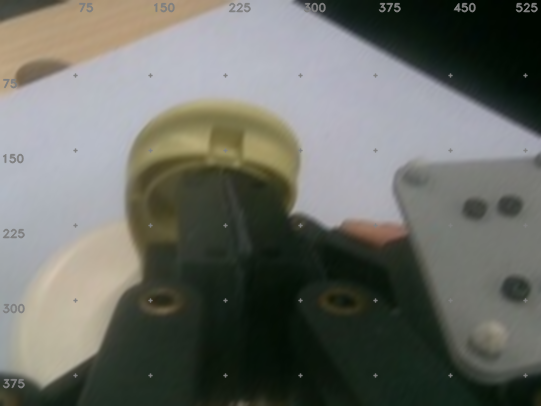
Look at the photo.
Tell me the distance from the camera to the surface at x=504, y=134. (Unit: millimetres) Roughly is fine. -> About 461 millimeters
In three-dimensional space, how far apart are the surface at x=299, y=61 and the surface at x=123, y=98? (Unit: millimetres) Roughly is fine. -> About 160 millimeters
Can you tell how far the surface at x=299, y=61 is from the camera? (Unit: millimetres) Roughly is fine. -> About 451 millimeters
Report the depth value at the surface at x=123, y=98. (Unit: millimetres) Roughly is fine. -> About 358 millimeters
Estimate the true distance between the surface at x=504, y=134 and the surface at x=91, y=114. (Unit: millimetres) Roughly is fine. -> About 319 millimeters
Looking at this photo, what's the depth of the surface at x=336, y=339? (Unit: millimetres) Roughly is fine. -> About 68 millimeters
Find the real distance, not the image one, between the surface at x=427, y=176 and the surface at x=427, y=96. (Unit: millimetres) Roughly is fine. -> About 355 millimeters
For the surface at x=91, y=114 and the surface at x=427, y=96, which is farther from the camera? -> The surface at x=427, y=96
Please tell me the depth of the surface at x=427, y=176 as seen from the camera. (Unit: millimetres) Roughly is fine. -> About 134 millimeters
